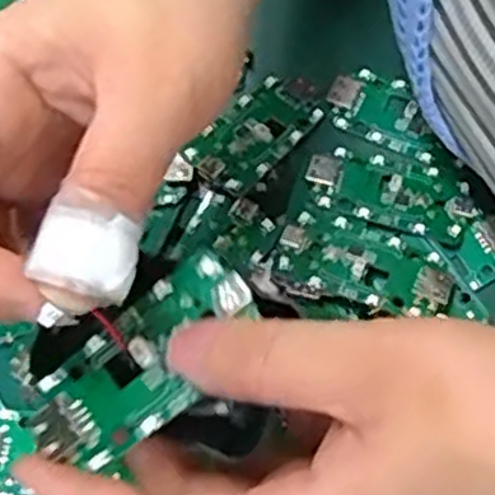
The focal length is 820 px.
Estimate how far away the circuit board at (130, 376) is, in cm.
20.9
